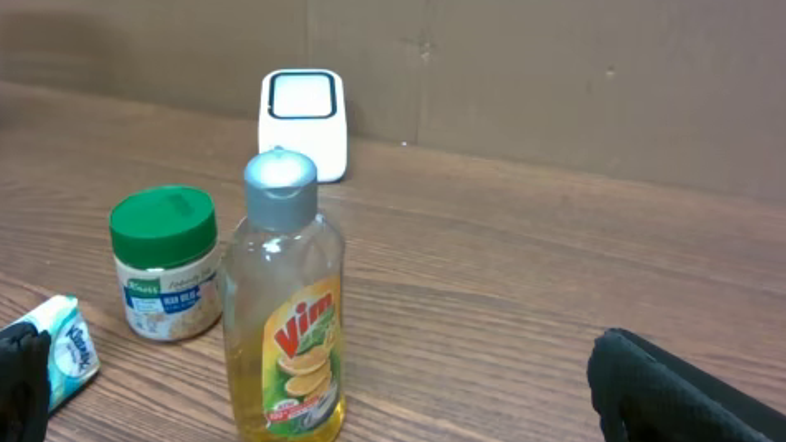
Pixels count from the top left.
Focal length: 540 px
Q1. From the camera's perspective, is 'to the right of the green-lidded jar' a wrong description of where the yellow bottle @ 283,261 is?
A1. no

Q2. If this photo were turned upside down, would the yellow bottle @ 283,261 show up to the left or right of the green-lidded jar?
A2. left

